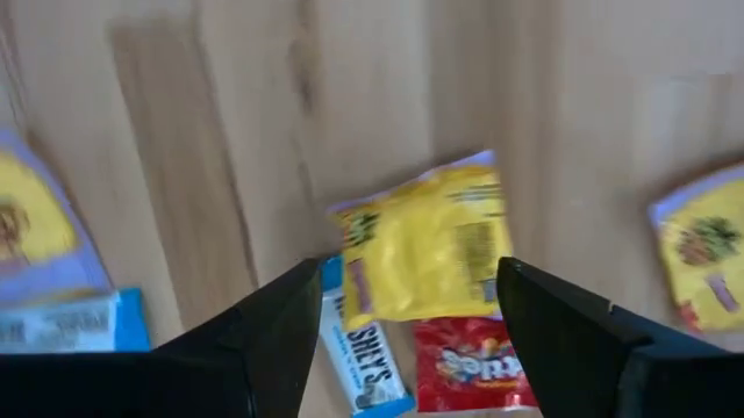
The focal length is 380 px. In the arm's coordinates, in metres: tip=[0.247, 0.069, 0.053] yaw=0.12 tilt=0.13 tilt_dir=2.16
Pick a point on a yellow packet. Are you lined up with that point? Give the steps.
Yellow packet: pixel (428, 242)
Going straight down, the gripper lands at: (413, 231)
Offset right in the image ≈ 0.007 m
Offset up in the image ≈ -0.004 m
Image right, in the arm's axes = (cos(yaw), sin(yaw)) = (cos(0.12), sin(0.12)) = (0.993, 0.120)
Image up, in the arm's axes = (-sin(yaw), cos(yaw)) = (-0.120, 0.993)
Move = offset right * image right + offset up * image up = 0.007 * (0.993, 0.120) + (-0.004) * (-0.120, 0.993) = (0.007, -0.003) m
Goal = tip + move = (0.247, 0.069) + (0.007, -0.003) = (0.254, 0.066) m
Distance to move = sqrt(0.007^2 + (-0.003)^2) = 0.008 m
Lined up (within 0.02 m)? 0.008 < 0.02, so yes
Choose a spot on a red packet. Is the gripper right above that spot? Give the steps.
Red packet: pixel (474, 362)
Going straight down, the gripper lands at: (413, 231)
Offset right in the image ≈ 0.031 m
Offset up in the image ≈ -0.068 m
Image right, in the arm's axes = (cos(yaw), sin(yaw)) = (cos(0.12), sin(0.12)) = (0.993, 0.120)
Image up, in the arm's axes = (-sin(yaw), cos(yaw)) = (-0.120, 0.993)
Move = offset right * image right + offset up * image up = 0.031 * (0.993, 0.120) + (-0.068) * (-0.120, 0.993) = (0.039, -0.064) m
Goal = tip + move = (0.247, 0.069) + (0.039, -0.064) = (0.286, 0.005) m
Distance to move = sqrt(0.039^2 + (-0.064)^2) = 0.075 m
Lined up (within 0.02 m)? 0.075 >= 0.02, so no
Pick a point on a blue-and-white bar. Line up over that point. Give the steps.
Blue-and-white bar: pixel (363, 354)
Going straight down, the gripper lands at: (413, 231)
Offset right in the image ≈ -0.021 m
Offset up in the image ≈ -0.068 m
Image right, in the arm's axes = (cos(yaw), sin(yaw)) = (cos(0.12), sin(0.12)) = (0.993, 0.120)
Image up, in the arm's axes = (-sin(yaw), cos(yaw)) = (-0.120, 0.993)
Move = offset right * image right + offset up * image up = -0.021 * (0.993, 0.120) + (-0.068) * (-0.120, 0.993) = (-0.013, -0.070) m
Goal = tip + move = (0.247, 0.069) + (-0.013, -0.070) = (0.234, -0.001) m
Distance to move = sqrt((-0.013)^2 + (-0.070)^2) = 0.071 m
Lined up already (within 0.02 m)? 0.071 >= 0.02, so no
